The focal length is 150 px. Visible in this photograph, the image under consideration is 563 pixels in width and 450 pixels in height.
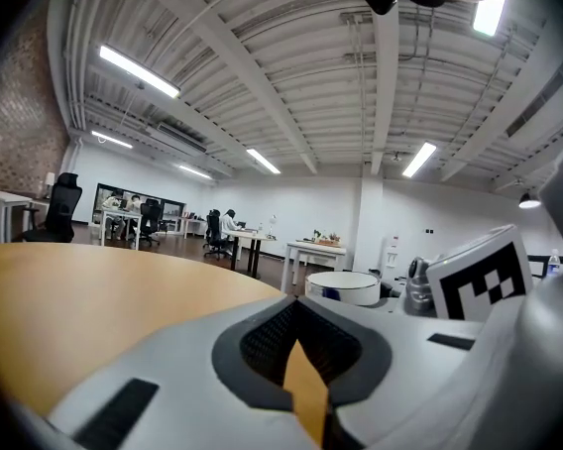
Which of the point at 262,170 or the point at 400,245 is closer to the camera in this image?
the point at 400,245

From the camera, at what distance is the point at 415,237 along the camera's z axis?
2.850 m

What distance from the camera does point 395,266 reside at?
2.873 meters

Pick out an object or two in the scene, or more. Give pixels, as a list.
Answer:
- cup [342,286]

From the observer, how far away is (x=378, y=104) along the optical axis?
54.33 inches

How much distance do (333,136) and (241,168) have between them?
308.1cm

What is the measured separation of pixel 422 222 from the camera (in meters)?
2.803

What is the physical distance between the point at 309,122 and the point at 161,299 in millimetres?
2936

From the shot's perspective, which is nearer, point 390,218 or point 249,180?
point 390,218

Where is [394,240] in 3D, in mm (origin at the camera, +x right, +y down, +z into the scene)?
(2645, 368, 3009)

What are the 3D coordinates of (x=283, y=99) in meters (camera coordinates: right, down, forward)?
(0.020, -1.883, 1.858)

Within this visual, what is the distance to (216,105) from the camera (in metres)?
2.049

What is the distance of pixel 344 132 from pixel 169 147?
4155mm

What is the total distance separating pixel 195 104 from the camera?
6.524ft

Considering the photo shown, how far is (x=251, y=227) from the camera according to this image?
431.2 centimetres

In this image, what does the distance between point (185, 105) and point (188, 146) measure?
1.117m

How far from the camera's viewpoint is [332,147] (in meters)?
2.939

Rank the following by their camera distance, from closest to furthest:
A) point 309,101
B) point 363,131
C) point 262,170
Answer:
point 309,101 → point 363,131 → point 262,170
